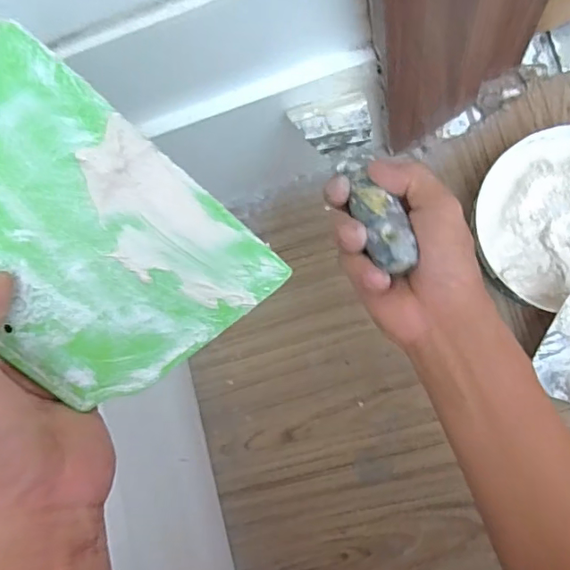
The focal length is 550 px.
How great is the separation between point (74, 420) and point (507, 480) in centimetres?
23.5

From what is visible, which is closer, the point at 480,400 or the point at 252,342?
the point at 480,400

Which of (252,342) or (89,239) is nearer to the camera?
(89,239)

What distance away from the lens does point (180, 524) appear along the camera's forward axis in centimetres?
48.9

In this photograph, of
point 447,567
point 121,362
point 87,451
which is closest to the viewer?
point 87,451

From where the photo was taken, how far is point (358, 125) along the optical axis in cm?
41.3

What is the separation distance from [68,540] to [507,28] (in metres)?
0.479

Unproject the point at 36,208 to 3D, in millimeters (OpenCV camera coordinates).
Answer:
(-118, -36, 273)

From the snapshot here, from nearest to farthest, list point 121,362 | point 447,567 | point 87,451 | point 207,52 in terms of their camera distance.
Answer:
1. point 87,451
2. point 121,362
3. point 207,52
4. point 447,567

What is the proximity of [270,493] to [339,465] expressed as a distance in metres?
0.080

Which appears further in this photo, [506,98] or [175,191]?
[506,98]

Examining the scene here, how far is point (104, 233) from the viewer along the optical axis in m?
0.278

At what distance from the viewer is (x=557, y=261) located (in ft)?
1.711

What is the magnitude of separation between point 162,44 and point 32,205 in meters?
0.200

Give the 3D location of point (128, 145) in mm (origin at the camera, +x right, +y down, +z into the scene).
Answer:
(-74, -66, 270)

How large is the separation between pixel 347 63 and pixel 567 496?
330mm

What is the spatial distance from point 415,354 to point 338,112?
0.682 feet

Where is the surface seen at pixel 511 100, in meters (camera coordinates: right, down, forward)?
(0.235, -0.190, 0.557)

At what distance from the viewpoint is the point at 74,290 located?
27.9 centimetres

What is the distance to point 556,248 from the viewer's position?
522mm

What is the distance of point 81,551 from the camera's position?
0.792ft

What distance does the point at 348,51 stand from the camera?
1.361 feet

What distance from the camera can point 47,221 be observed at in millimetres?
274
